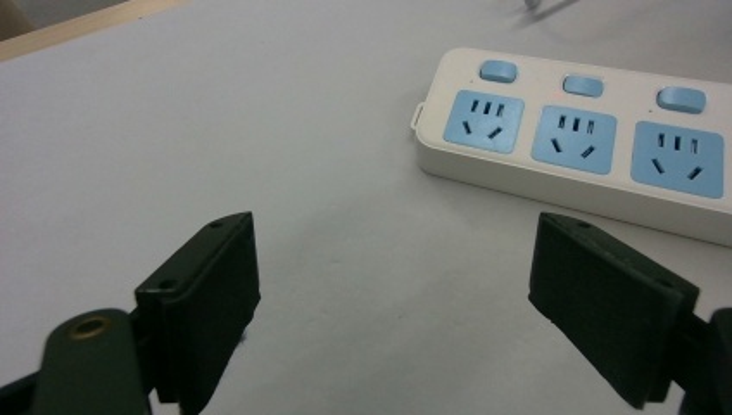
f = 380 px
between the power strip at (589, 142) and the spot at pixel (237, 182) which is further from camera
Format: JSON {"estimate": "spot at pixel (237, 182)"}
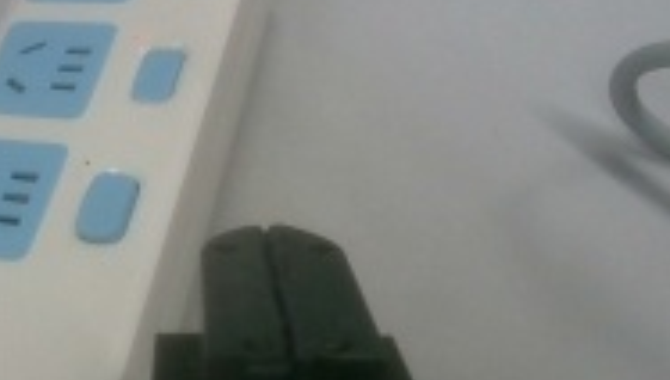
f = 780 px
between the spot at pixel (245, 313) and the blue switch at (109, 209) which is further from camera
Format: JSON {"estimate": "blue switch at (109, 209)"}
